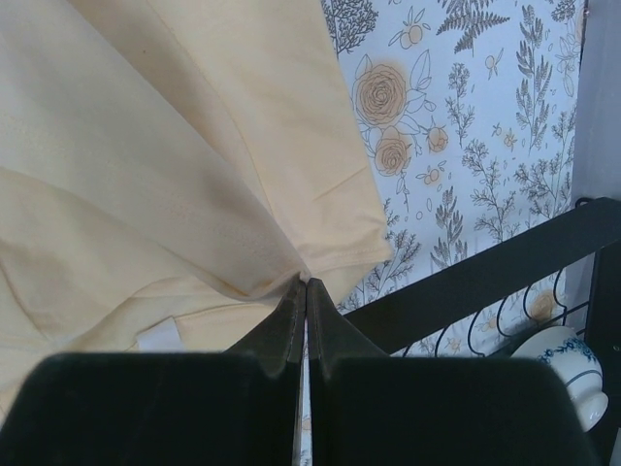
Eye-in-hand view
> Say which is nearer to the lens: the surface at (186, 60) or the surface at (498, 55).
the surface at (186, 60)
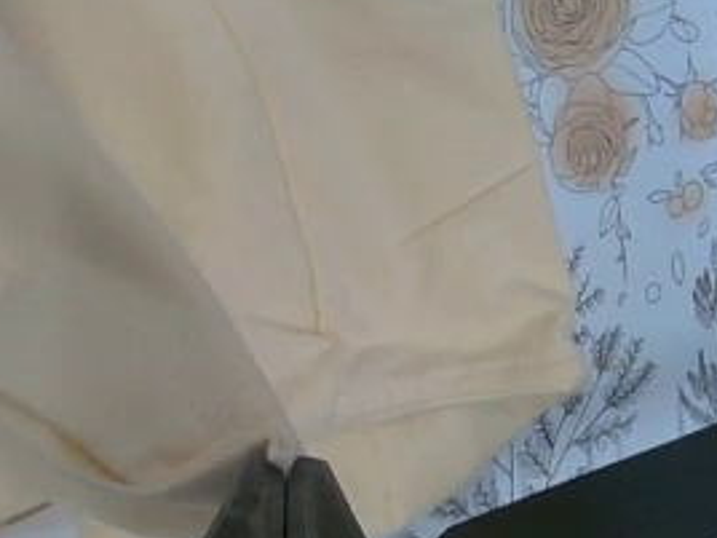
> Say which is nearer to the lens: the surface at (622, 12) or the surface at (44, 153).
the surface at (44, 153)
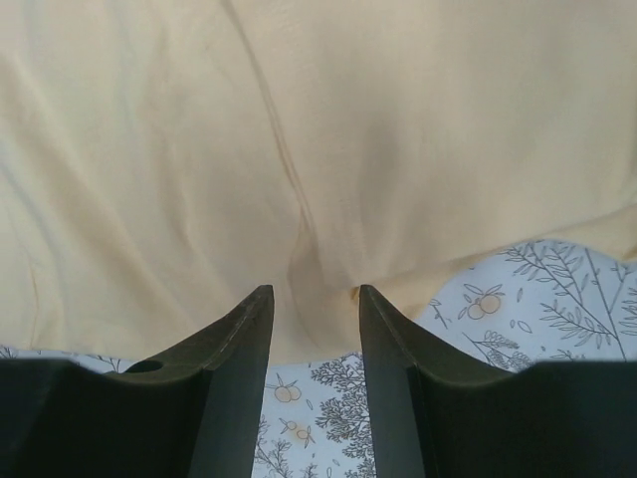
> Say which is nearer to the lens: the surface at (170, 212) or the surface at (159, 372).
the surface at (159, 372)
